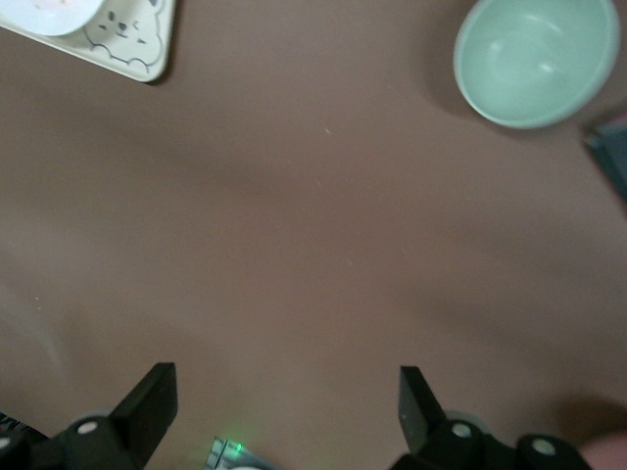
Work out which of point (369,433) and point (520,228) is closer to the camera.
Point (520,228).
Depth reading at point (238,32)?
17.1 inches.
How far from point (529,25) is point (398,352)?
15.6 inches.
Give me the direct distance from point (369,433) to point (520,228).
14.5 inches.
